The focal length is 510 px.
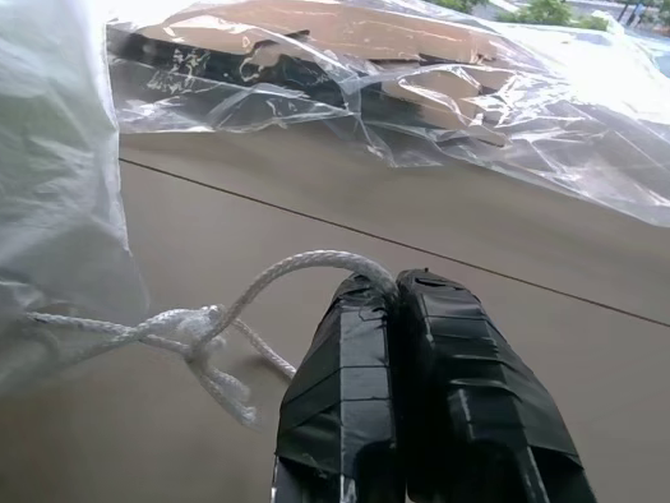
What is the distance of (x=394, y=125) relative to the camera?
0.29 meters

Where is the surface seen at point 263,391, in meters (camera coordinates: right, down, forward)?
(-0.020, 0.039, 0.141)

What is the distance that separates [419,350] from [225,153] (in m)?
0.21

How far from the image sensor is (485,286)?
0.23m

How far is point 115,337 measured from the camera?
10.9 cm

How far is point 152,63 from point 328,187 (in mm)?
113

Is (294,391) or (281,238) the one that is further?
(281,238)

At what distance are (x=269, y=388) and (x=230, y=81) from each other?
0.18 m

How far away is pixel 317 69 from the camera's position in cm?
26.8

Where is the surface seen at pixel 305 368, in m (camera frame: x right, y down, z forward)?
(-0.004, 0.016, 0.071)

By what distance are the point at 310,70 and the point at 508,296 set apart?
0.15 meters

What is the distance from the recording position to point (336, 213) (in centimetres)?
24.0

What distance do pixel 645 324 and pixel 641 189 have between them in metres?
0.10

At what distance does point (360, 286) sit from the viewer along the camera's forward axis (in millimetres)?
88

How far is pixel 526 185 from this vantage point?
0.959 ft

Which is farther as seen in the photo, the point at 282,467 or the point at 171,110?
the point at 171,110

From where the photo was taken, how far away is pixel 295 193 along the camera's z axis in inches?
9.66

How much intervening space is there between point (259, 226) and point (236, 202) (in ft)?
0.06

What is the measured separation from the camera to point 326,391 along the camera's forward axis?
2.49 inches

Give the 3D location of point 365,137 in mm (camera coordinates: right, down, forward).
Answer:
(17, -66, 291)

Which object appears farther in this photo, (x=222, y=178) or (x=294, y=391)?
(x=222, y=178)
